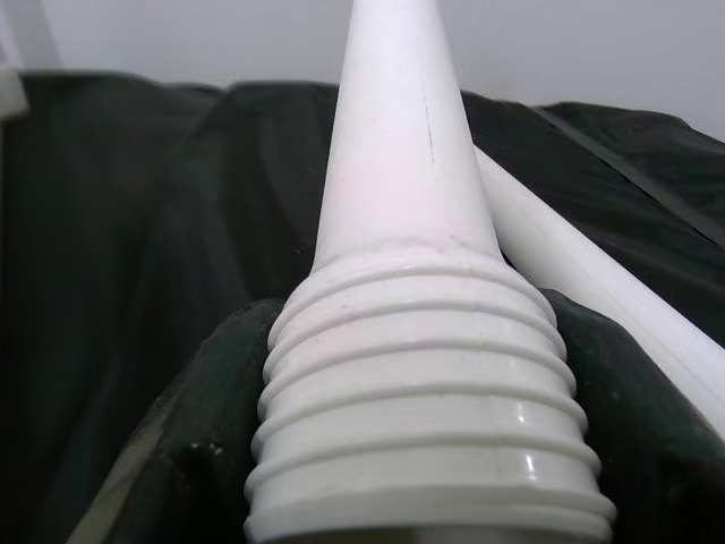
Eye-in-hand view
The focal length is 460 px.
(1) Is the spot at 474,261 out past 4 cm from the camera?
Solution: Yes
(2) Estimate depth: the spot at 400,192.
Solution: About 7.9 cm
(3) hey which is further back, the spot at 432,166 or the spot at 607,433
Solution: The spot at 432,166
